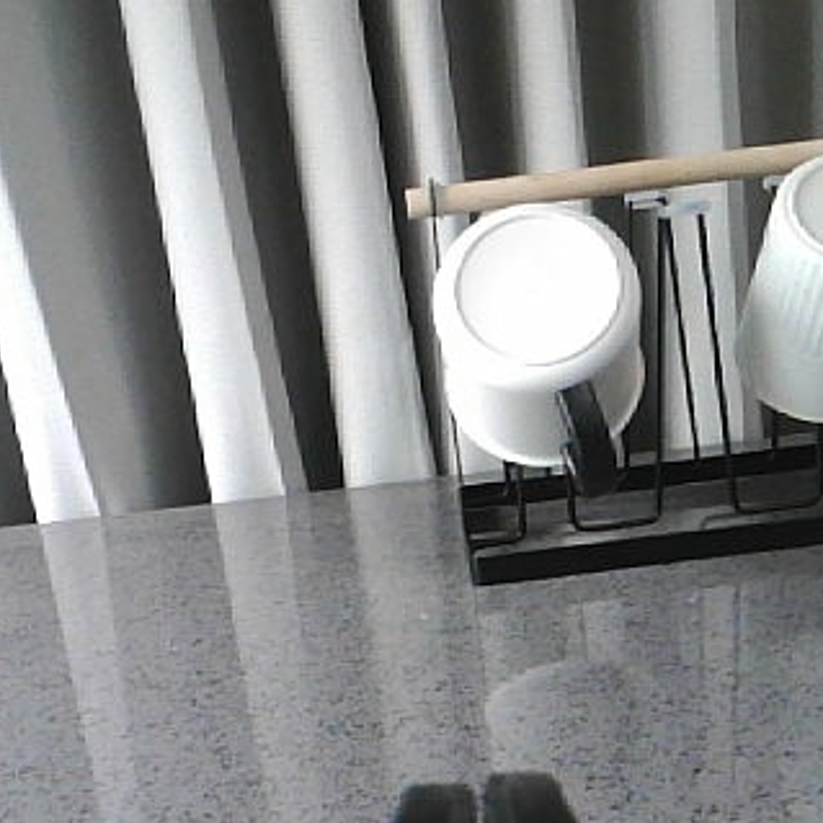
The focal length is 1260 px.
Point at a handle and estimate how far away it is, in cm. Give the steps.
Position in the image: (589, 450)
Opposite edges: (568, 387), (604, 495)
Span in the image = √((604 - 568)² + (495 - 387)²) = 114 px
Actual span ≈ 5.0 cm
Distance from the camera = focal length · actual span / span in the image = 1260 · 5.0 / 114 = 55.3 cm
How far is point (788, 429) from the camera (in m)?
0.720
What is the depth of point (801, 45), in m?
0.765
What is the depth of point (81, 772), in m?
0.448
